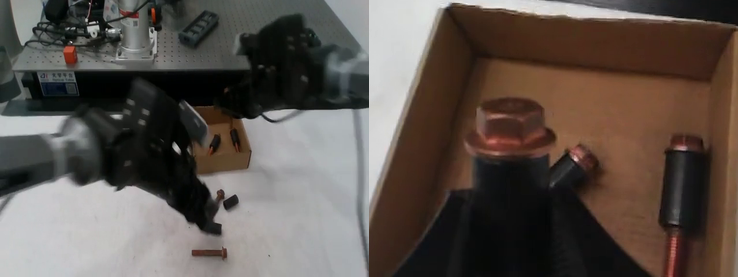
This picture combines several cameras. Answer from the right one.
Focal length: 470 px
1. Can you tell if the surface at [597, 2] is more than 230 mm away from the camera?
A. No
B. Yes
B
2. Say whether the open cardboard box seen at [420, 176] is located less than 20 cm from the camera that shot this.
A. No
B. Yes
A
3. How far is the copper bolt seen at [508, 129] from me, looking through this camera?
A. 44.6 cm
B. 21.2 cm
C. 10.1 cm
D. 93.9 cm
C
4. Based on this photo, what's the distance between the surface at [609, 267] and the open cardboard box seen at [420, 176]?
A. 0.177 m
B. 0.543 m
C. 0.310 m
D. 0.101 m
A
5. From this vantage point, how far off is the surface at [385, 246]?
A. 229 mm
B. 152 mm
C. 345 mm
A
